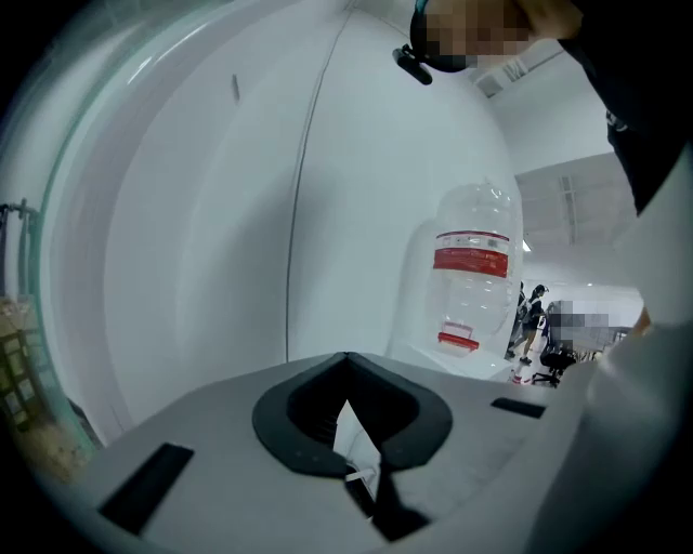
How far from the camera would you say the point at (270, 298) is, in cm? Roughly is fine. around 36 cm
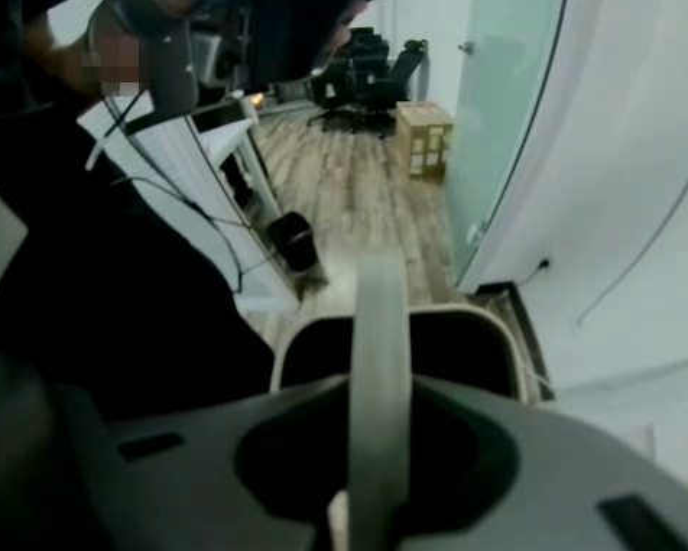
How far from the camera would you say the point at (285, 318) is, in cm? Roughly is fine. around 113 cm
